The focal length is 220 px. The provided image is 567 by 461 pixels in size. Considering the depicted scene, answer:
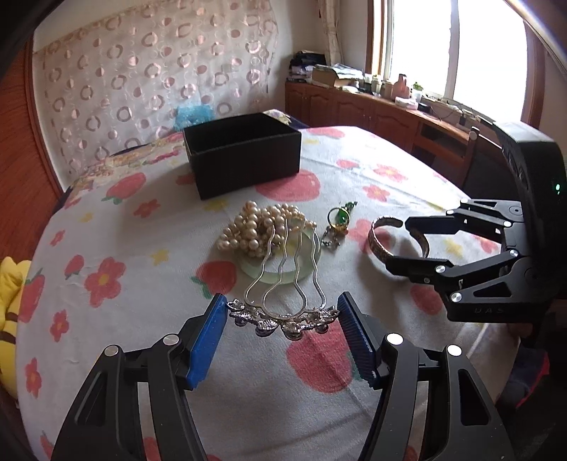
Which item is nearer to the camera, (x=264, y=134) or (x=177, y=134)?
(x=264, y=134)

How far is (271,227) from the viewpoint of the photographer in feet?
0.563

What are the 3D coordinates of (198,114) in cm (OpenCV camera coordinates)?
(-77.0, -116.2, 164.2)

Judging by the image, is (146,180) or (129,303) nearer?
(129,303)

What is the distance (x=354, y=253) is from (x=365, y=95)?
1.615 metres

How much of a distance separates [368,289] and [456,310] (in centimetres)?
7.3

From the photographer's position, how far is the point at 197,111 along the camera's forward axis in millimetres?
1634

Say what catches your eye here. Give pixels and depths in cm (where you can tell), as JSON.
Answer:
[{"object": "yellow plush toy", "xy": [11, 284]}, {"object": "pale jade bangle", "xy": [254, 271]}, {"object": "silver hair comb", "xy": [284, 318]}, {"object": "wooden cabinet", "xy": [372, 110], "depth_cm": 120.7}]

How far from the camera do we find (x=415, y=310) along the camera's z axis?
0.141 meters

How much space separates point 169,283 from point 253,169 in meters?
0.150

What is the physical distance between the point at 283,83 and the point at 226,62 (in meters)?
0.661

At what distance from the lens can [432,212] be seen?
22.7 centimetres

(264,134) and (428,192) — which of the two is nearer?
(428,192)

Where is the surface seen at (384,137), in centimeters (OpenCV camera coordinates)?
(68.1, -69.4, 123.3)

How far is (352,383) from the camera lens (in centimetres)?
10.8

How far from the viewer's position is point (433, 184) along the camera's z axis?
277 millimetres

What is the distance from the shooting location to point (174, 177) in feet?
0.894

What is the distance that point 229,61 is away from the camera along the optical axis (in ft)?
4.740
